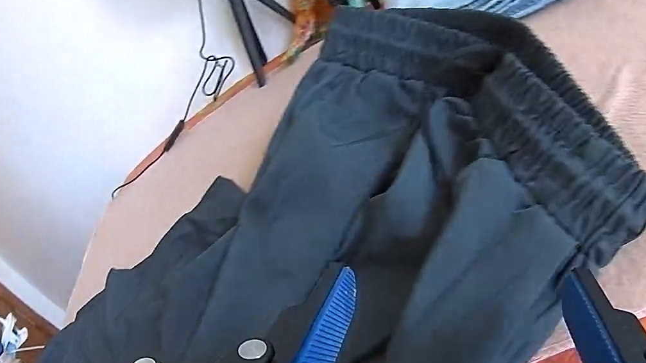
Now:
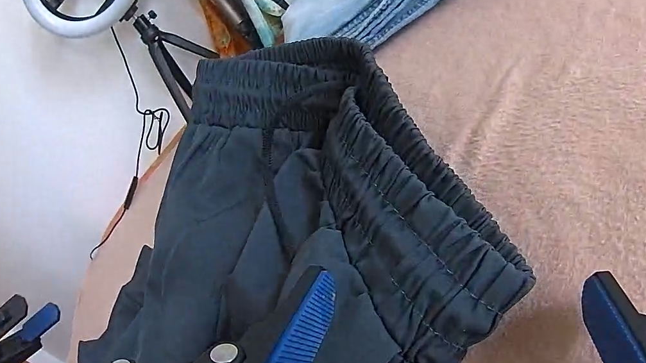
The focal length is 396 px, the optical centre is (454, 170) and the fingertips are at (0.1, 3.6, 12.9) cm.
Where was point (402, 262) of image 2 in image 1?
[574, 181]
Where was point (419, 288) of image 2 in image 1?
[593, 198]
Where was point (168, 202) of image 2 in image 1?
[290, 128]
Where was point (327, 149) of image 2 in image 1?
[486, 98]
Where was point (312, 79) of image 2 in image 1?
[461, 42]
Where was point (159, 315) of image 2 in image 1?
[266, 231]
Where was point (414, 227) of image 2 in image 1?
[583, 157]
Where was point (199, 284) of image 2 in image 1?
[328, 202]
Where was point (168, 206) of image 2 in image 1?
[290, 131]
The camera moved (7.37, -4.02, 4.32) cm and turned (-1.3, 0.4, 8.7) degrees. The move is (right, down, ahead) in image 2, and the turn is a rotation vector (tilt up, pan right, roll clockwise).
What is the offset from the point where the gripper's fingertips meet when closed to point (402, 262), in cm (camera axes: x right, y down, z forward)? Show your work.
Match in image 1: (574, 181)
Lens distortion: small
With the camera's turn undone = (574, 181) rotated by (1.3, -0.4, -8.7) degrees = (571, 154)
Disparity in x = 571 - 402 = 169 px
Pixels from centre = 571 - 454 = 117 px
Depth = (focal length × move right - pixels from centre × move ahead) / disparity = (396 × 7.37 - 117 × 4.32) / 169 = (2918.52 - 505.44) / 169 = 2413.08 / 169 = 14.3 cm
Right of the camera = (x - centre x) × depth / focal length = (402 - 454) × 14.3 / 396 = -1.9 cm
Down from the camera = (y - centre y) × depth / focal length = (262 - 170) × 14.3 / 396 = 3.3 cm
Offset = (right, down, depth) - fingertips = (-1.9, 3.3, 14.3) - (0.1, 3.6, 12.9) = (-2.0, -0.3, 1.4) cm
Would the fingertips close on that exact spot? maybe
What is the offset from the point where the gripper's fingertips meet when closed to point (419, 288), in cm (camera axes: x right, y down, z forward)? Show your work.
Match in image 1: (593, 198)
Lens distortion: small
With the camera's turn undone = (593, 198) rotated by (1.3, -0.4, -8.7) degrees = (592, 168)
Disparity in x = 592 - 419 = 173 px
Pixels from centre = 592 - 454 = 138 px
Depth = (focal length × move right - pixels from centre × move ahead) / disparity = (396 × 7.37 - 138 × 4.32) / 173 = (2918.52 - 596.16) / 173 = 2322.36 / 173 = 13.4 cm
Right of the camera = (x - centre x) × depth / focal length = (419 - 454) × 13.4 / 396 = -1.2 cm
Down from the camera = (y - centre y) × depth / focal length = (288 - 170) × 13.4 / 396 = 4.0 cm
Offset = (right, down, depth) - fingertips = (-1.2, 4.0, 13.4) - (0.1, 3.6, 12.9) = (-1.3, 0.4, 0.5) cm
Would the fingertips close on that exact spot? yes
